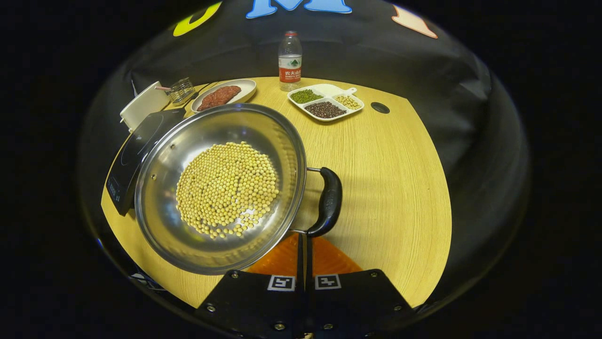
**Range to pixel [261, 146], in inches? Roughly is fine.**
It's 9 inches away.

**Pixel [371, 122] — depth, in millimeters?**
Around 300 millimeters.

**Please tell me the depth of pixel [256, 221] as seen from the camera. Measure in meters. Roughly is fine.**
I'd estimate 0.18 meters.

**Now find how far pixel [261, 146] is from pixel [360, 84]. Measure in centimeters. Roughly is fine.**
It comes to 45 centimeters.

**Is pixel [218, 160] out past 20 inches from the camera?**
No

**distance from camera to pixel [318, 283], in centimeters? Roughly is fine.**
It's roughly 6 centimeters from the lens.

